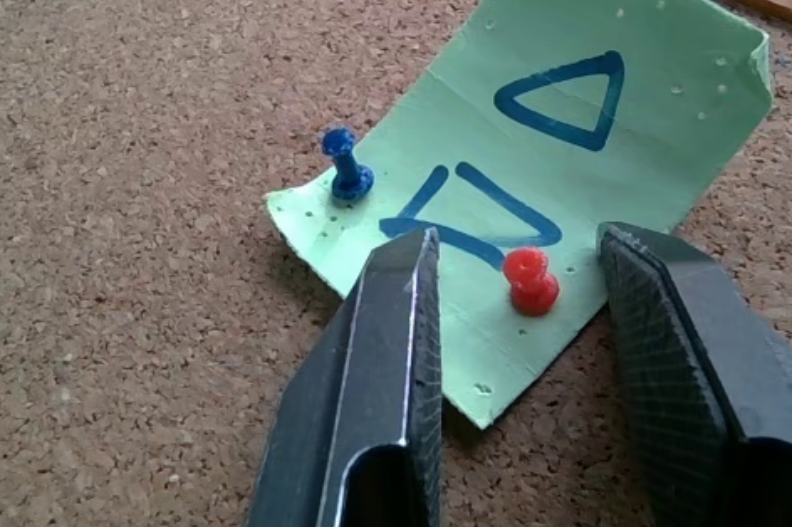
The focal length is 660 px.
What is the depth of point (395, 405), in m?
0.061
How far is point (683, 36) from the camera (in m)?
0.101
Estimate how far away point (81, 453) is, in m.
0.099
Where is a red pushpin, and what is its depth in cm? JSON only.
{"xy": [531, 282], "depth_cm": 9.9}
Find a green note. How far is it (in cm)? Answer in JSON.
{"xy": [576, 177], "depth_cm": 10.9}
